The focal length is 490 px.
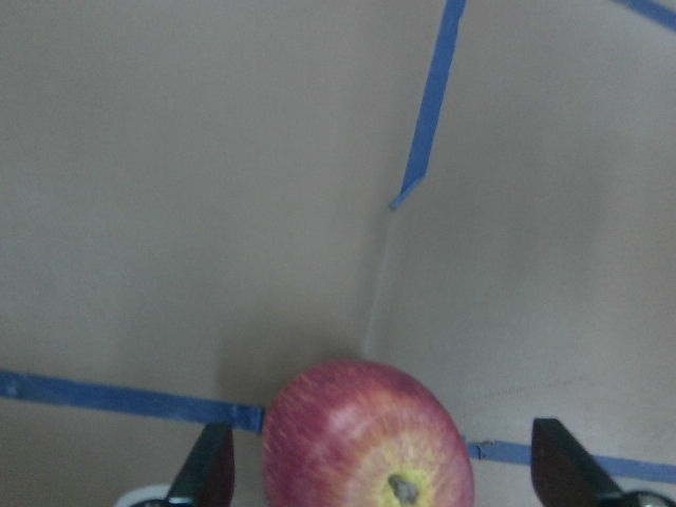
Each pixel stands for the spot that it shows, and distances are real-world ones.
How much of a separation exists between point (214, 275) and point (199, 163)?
0.150 feet

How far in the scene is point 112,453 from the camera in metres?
0.192

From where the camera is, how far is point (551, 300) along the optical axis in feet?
0.808

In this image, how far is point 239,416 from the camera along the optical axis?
0.204m

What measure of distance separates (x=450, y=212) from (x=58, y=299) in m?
0.168

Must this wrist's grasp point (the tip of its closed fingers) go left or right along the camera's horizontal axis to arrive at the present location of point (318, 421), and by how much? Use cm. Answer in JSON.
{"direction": "left", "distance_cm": 2.0}

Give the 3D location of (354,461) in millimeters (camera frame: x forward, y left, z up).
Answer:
(152, -4, -64)

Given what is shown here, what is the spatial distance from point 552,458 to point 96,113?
193 millimetres

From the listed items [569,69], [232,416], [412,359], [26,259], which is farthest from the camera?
[569,69]

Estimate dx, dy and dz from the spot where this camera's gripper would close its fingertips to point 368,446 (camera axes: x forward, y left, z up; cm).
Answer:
(-0.7, 0.4, -0.2)

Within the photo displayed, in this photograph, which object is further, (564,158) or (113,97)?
(564,158)

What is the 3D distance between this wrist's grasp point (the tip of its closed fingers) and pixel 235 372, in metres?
0.072

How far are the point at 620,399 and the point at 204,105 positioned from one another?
0.830 ft

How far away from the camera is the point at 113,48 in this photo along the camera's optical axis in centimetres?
18.8

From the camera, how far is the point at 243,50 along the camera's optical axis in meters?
0.201

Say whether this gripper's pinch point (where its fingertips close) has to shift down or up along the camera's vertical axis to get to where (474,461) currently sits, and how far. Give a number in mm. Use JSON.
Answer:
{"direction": "down", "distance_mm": 42}

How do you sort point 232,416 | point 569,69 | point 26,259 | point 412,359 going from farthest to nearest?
point 569,69 > point 412,359 > point 232,416 > point 26,259

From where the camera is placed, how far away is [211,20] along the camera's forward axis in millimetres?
197

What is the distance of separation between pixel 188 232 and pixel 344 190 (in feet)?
0.224

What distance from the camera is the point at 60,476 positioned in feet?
0.612

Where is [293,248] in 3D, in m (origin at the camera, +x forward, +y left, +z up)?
(0.209, 0.020, 0.003)

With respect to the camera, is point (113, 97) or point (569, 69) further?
point (569, 69)

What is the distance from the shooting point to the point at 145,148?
0.192 m

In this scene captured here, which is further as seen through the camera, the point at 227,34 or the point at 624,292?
the point at 624,292

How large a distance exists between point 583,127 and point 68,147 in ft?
0.777

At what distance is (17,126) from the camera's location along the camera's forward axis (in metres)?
0.180

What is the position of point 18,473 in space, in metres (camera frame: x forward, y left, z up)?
(0.183, 0.121, -0.082)
